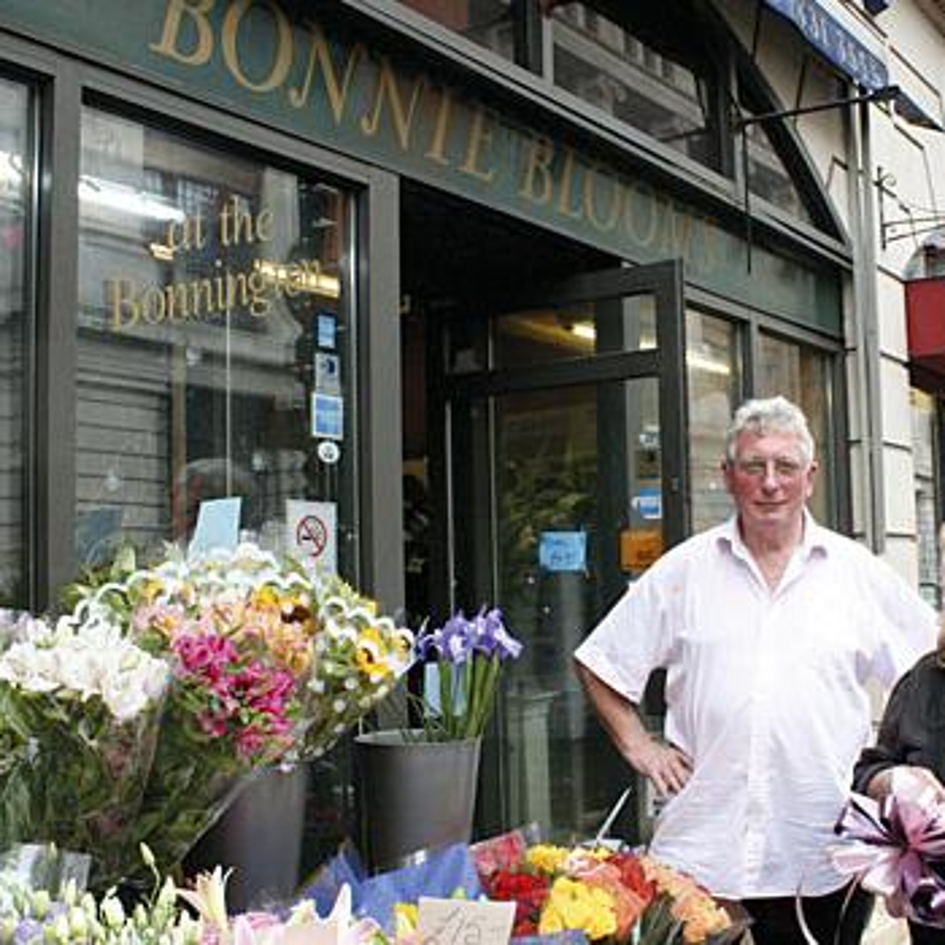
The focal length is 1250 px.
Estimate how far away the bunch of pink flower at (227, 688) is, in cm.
173.7
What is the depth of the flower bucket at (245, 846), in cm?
211.3
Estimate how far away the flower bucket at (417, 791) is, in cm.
234.4
